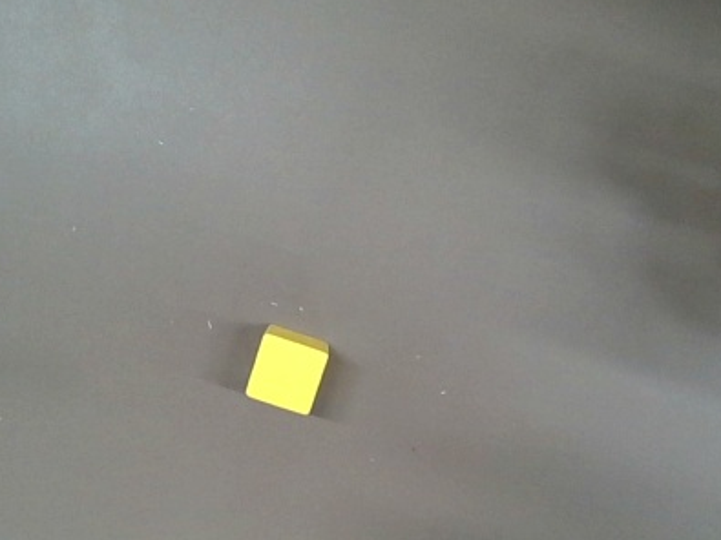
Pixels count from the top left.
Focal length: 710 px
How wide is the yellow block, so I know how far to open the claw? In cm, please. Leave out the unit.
4.9
